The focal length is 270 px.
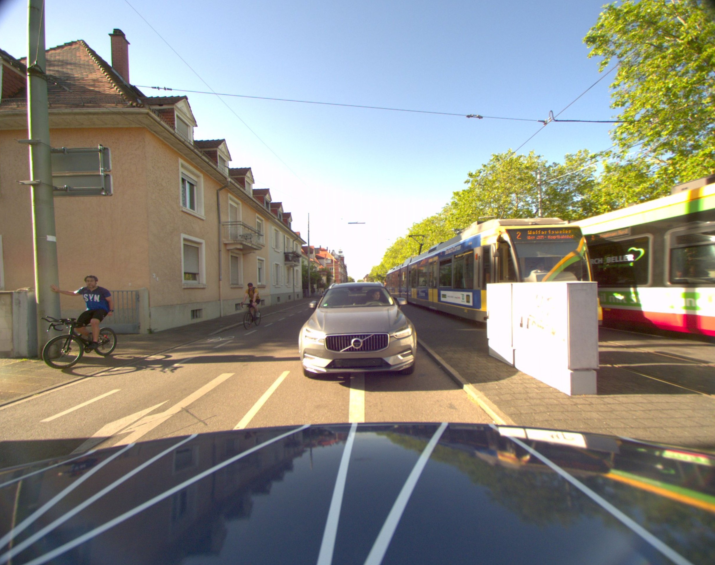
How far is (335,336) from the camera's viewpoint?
3893mm

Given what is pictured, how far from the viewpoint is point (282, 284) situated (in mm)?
25310

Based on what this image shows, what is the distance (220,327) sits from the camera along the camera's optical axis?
1138 cm

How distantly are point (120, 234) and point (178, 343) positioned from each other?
4386mm

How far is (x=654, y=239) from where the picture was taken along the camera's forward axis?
6.15 m

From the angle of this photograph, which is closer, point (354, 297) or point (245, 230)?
point (354, 297)

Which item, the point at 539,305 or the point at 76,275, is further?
the point at 76,275

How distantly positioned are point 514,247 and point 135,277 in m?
12.2

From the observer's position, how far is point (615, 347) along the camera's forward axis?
6.23m

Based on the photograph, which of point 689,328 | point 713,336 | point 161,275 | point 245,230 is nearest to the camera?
point 713,336

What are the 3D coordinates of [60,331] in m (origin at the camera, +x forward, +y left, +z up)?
(5.38, 6.09, -1.00)

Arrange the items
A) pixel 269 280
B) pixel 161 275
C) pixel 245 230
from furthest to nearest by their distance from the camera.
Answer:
pixel 269 280 > pixel 245 230 > pixel 161 275

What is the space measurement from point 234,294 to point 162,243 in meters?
6.06

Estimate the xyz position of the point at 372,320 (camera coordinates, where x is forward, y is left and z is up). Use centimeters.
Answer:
(463, -26, -67)

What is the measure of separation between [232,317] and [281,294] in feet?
34.0

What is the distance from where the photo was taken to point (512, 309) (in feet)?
14.3

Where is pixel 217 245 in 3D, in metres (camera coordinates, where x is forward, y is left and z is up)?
(13.86, 7.29, 1.93)

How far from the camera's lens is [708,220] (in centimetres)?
538

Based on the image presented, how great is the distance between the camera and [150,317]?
9.20 metres

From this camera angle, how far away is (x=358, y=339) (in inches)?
151

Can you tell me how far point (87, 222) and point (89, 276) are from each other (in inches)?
73.3

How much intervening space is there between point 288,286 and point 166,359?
69.2 feet

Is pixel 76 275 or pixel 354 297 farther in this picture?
pixel 76 275
